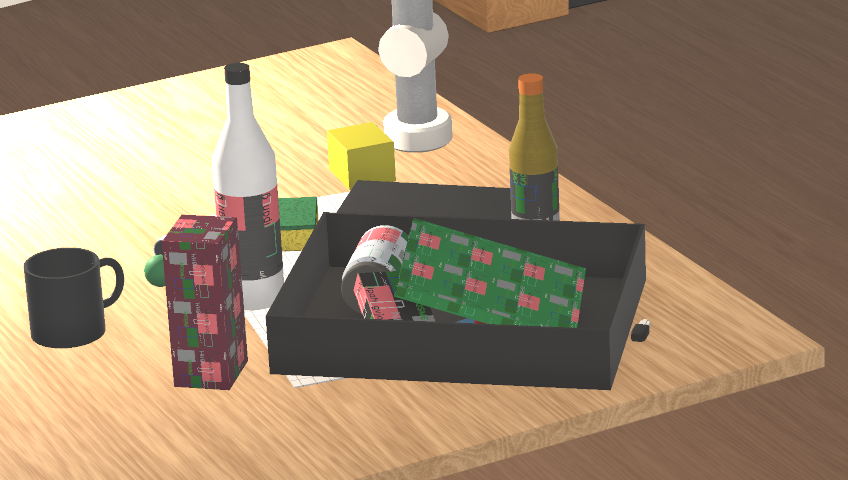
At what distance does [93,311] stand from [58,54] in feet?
10.823

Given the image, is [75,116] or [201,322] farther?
[75,116]

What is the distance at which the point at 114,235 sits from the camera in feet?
13.657

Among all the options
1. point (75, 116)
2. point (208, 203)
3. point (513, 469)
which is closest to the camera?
point (208, 203)

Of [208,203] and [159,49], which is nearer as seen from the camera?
[208,203]

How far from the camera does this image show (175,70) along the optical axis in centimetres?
697.7

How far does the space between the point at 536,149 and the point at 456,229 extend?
0.139 meters

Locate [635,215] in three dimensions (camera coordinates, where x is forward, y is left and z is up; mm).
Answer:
(6156, -401, 47)

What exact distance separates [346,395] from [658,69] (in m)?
3.234

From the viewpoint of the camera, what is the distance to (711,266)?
233.39 inches

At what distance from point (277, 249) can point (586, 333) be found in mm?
451

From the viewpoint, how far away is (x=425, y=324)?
3.703 m

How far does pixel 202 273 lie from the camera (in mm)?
3684

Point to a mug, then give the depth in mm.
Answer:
(68, 296), 3837 mm

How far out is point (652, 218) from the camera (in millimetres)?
6139

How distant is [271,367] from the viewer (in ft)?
12.354

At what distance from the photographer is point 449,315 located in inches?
152.97

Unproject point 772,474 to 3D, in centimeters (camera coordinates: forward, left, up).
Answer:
(519.0, -55.8, -37.5)

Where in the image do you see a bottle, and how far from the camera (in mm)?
(249, 192), 3869 mm
